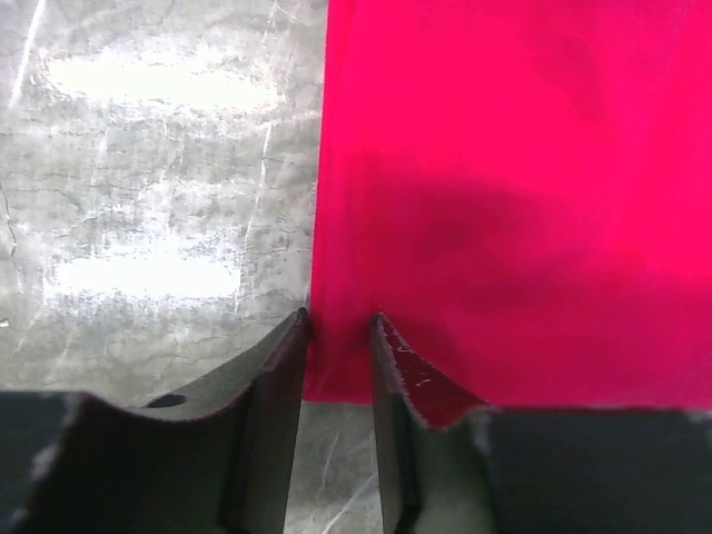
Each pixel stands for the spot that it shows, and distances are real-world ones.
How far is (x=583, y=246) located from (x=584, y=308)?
0.072ft

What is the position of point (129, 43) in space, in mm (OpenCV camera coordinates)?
(-67, -67, 128)

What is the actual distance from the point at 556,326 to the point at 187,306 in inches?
5.02

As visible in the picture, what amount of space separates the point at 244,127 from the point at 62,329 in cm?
9.1

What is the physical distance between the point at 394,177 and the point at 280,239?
0.140ft

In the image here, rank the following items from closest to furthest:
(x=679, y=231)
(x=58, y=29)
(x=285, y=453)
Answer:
1. (x=285, y=453)
2. (x=58, y=29)
3. (x=679, y=231)

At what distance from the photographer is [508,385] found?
15.4 cm

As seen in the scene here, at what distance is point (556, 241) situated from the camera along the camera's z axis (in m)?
0.14

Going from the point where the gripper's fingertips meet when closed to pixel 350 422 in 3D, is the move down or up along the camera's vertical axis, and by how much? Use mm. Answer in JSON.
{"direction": "down", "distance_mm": 40}

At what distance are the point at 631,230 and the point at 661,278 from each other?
2.1 cm

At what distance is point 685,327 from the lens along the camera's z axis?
152mm

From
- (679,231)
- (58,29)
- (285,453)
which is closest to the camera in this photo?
(285,453)

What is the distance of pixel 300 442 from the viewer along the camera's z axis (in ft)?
0.54

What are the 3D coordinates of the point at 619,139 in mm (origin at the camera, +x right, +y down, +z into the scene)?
(86, -42, 139)

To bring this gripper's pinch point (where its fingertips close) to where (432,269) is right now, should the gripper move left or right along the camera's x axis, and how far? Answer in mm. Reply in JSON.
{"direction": "right", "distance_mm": 32}

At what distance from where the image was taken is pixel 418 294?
147 millimetres

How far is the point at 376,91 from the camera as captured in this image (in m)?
0.13

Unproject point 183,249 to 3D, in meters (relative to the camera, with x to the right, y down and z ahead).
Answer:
(-0.056, -0.007, 0.143)

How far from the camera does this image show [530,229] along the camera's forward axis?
14.4cm

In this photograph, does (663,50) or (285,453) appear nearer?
(285,453)

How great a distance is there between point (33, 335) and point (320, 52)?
0.13m

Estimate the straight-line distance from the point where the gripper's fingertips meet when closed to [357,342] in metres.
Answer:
0.01

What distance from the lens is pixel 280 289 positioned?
5.90 inches

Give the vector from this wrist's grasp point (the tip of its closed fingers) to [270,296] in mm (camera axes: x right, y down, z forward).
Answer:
(-23, -9, 1)

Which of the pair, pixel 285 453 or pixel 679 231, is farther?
pixel 679 231

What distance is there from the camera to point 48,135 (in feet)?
0.43
